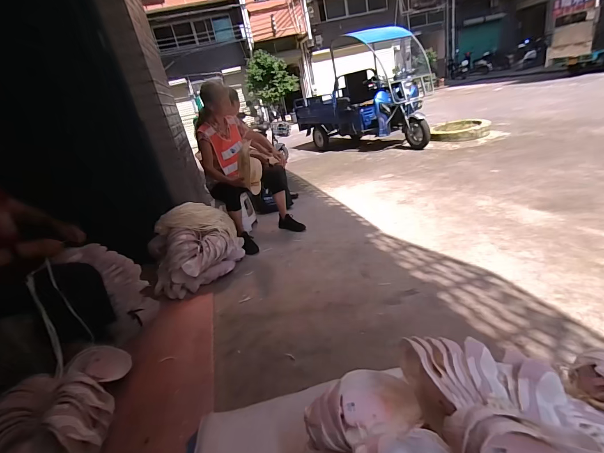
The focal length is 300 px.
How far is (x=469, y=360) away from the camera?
0.673 meters

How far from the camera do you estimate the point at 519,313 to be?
4.166 feet

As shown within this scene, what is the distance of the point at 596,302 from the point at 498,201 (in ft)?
4.352

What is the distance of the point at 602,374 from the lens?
2.346ft

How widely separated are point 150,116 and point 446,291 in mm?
1887

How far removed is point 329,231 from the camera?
224.4cm

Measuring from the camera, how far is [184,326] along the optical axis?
4.550 feet

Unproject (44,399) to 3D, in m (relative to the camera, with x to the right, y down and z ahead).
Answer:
(-0.861, 0.577, 0.992)

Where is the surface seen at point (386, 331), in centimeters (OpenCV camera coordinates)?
(34.5, 43.1, 124.7)

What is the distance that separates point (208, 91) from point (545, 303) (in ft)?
7.400

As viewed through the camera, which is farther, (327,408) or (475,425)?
(327,408)

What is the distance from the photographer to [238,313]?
4.896 feet

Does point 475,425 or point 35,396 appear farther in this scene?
point 35,396

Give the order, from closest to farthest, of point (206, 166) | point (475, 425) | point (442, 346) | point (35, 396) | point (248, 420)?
point (475, 425), point (442, 346), point (248, 420), point (35, 396), point (206, 166)

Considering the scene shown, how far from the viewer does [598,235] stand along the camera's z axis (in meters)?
1.749

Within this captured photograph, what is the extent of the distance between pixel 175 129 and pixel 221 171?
0.407 meters

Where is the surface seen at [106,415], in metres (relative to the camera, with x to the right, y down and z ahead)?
(-0.701, 0.675, 1.070)

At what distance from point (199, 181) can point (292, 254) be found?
46.37 inches

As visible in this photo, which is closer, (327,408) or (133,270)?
(327,408)

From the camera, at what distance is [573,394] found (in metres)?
0.760

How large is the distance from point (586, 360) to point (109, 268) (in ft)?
5.481

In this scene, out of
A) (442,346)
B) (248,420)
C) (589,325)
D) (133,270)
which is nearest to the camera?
(442,346)

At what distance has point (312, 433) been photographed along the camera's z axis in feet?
2.397
